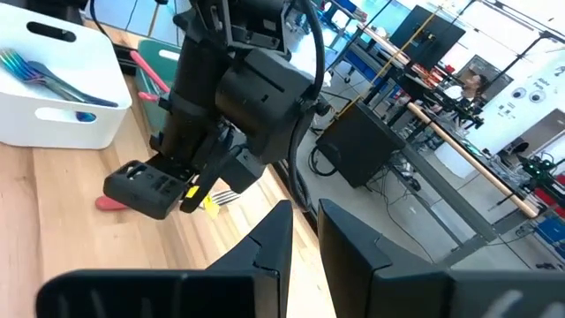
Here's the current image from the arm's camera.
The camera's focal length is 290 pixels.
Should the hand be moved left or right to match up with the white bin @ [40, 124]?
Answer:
Left.
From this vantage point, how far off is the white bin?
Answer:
31.7 cm.
